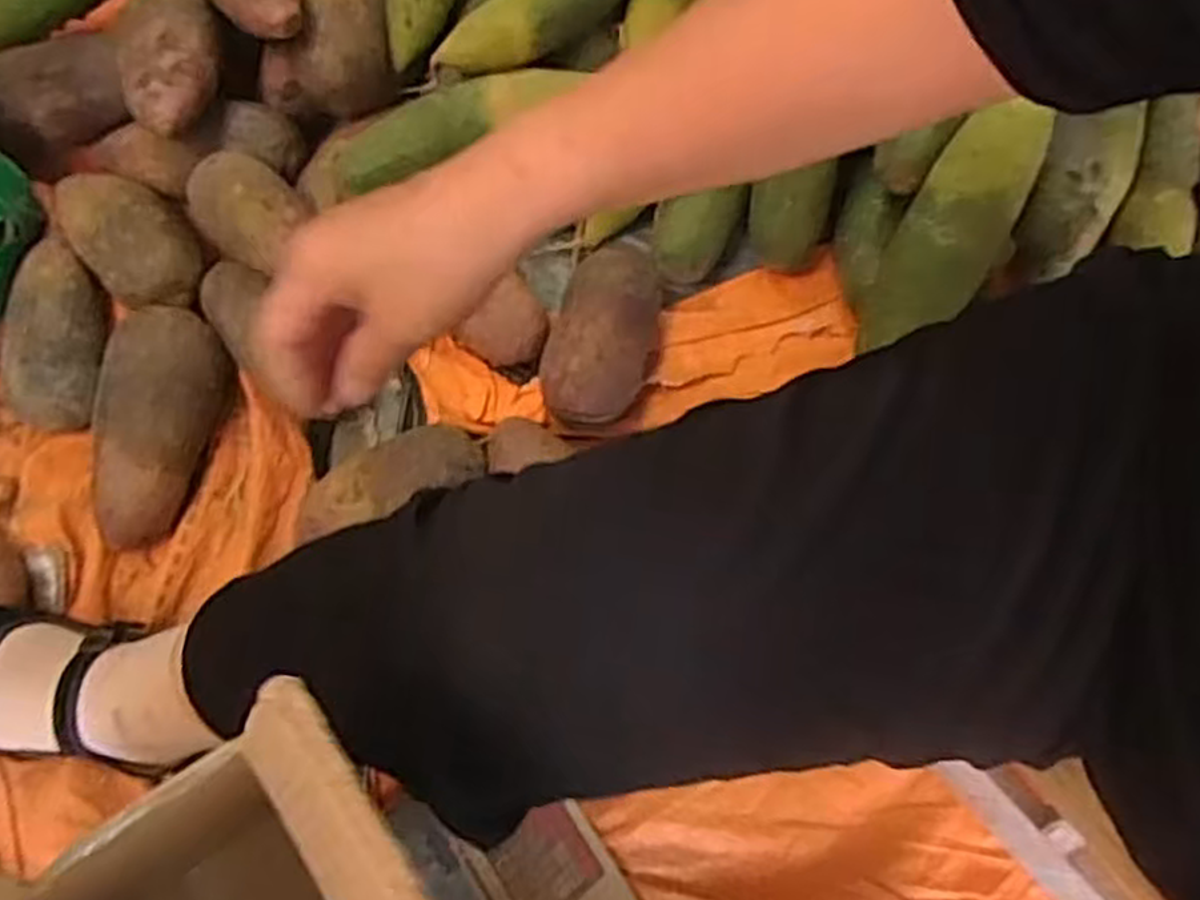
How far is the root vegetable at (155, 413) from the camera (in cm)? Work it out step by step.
Edge pixels: (186, 308), (124, 551)
Physical size ≈ 17.1 cm
Apparent size = √((186 - 124)² + (551 - 308)²) = 251 px
Focal length ≈ 990 px
Distance = focal length · physical size / apparent size = 990 · 17.1 / 251 = 67.4 cm
